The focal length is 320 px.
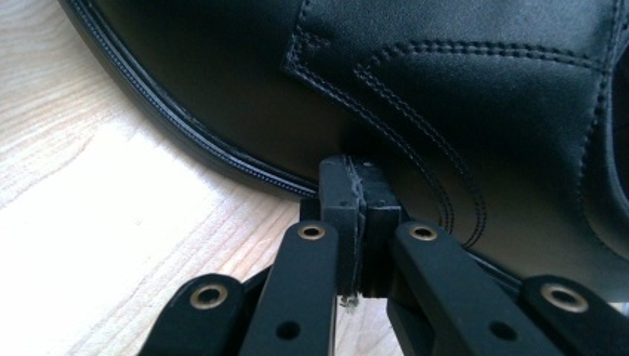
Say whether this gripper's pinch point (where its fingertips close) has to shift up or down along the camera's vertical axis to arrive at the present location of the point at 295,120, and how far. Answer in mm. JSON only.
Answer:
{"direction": "up", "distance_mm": 25}

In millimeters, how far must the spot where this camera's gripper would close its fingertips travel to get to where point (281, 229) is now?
32

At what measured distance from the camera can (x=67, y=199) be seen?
108 mm

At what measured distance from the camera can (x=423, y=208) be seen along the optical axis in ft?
0.342

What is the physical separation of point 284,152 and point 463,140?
0.055 m

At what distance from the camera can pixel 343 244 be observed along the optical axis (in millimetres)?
81

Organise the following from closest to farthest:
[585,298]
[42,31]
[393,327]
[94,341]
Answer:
[585,298], [393,327], [94,341], [42,31]

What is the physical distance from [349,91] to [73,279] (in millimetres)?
104

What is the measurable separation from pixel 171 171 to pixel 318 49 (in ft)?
0.247

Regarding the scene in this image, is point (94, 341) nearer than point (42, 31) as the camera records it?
Yes

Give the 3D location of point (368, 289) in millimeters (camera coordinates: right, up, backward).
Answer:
(15, -30, -88)

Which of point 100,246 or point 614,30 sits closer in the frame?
point 614,30

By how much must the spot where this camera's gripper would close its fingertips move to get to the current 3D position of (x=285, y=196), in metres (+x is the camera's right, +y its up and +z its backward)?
(-0.021, 0.000, -0.011)

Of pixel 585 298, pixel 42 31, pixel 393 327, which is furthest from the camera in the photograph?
pixel 42 31

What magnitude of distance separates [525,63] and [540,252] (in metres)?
0.063

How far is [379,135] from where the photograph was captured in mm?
93

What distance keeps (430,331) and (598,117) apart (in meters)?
0.067

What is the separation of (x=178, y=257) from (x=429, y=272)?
89mm

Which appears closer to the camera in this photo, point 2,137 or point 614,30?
point 614,30

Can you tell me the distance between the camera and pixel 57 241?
10.4 cm

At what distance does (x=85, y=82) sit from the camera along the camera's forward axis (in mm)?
123

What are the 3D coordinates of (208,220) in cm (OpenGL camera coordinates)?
(-4.1, -1.6, -12.3)

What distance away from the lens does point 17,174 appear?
106 millimetres

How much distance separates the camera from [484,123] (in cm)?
8.4

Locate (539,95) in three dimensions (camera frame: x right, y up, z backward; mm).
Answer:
(56, 21, -80)

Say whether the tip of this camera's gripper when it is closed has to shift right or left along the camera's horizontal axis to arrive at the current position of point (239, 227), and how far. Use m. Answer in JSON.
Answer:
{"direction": "left", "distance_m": 0.039}

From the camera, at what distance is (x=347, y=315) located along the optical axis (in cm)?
13.0
